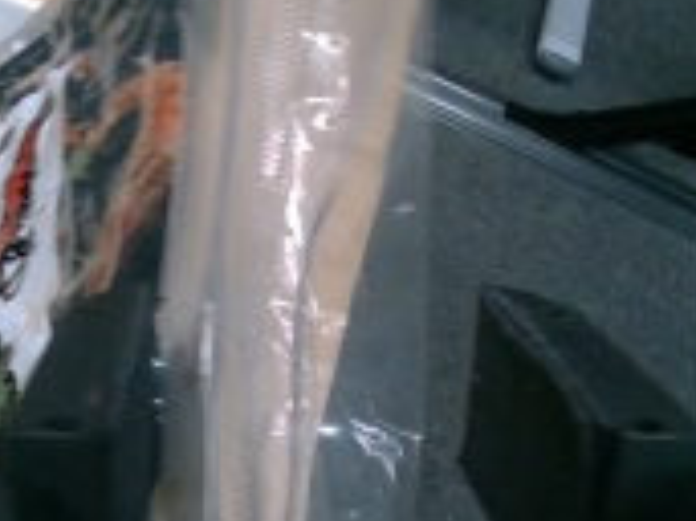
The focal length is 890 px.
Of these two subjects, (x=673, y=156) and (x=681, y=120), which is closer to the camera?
(x=681, y=120)

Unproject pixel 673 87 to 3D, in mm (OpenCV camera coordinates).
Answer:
(487, -259, 1434)

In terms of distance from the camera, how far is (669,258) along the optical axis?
124.4 cm

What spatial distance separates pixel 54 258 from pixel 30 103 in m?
0.04

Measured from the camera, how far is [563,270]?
1171 millimetres

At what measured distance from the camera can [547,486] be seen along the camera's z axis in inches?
3.30

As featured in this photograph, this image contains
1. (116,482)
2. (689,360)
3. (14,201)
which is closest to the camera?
(116,482)

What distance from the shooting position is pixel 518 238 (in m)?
1.17

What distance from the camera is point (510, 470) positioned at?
0.09 metres

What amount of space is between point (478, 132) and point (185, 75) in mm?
1138

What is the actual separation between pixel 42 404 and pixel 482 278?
1.06 meters

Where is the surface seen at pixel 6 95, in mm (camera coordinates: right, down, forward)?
(-71, -35, 180)

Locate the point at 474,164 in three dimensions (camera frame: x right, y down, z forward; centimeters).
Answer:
(16.1, -12.4, 120.5)

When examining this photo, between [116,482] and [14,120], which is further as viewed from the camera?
[14,120]

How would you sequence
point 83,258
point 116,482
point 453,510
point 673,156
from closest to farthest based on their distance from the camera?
point 116,482 < point 83,258 < point 453,510 < point 673,156

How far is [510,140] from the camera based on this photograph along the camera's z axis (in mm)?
1249

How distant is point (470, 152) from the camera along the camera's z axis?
1.21 m

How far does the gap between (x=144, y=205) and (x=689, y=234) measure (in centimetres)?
125.7

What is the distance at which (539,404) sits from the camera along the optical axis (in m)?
0.09

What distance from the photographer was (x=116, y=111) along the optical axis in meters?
0.14

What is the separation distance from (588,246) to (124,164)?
112.4 cm

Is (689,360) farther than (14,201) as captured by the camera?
Yes

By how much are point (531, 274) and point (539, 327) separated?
1076 millimetres
